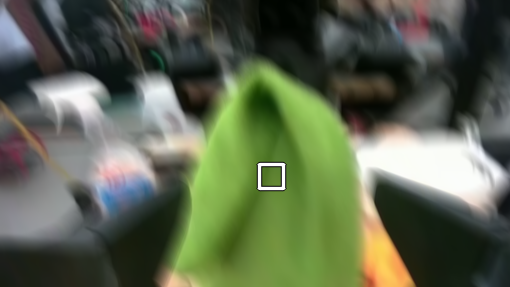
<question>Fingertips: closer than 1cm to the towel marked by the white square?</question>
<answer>no</answer>
